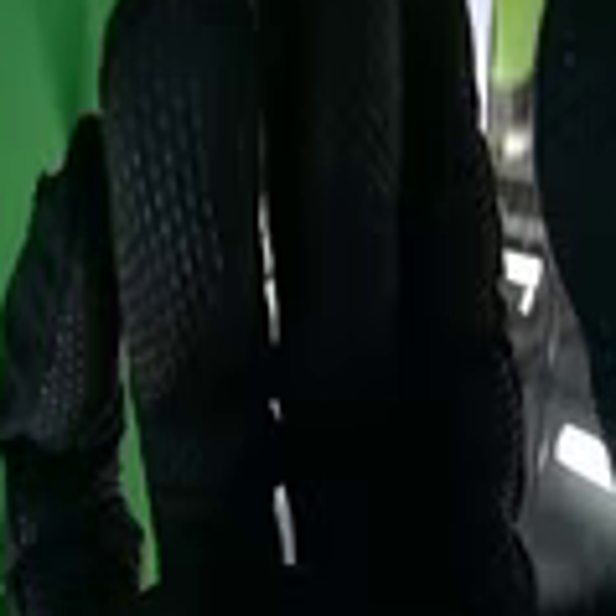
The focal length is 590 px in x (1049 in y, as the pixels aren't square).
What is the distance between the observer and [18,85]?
1.12 meters

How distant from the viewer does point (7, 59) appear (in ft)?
3.60

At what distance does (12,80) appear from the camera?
1.11 meters

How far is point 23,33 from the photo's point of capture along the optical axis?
1103mm

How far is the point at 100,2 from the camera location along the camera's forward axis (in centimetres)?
117.1

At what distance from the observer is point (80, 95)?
1183 mm

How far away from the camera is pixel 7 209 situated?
1.14m
